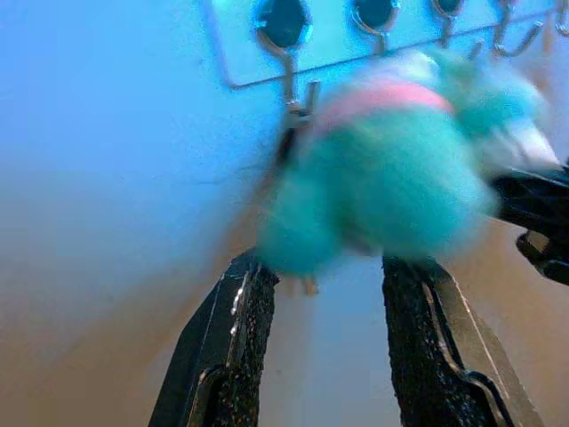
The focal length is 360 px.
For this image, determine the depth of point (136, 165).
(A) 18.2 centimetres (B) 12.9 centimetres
B
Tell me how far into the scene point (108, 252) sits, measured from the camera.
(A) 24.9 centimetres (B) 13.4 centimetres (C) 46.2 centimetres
B
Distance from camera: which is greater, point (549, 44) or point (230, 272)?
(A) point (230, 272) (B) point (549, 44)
B
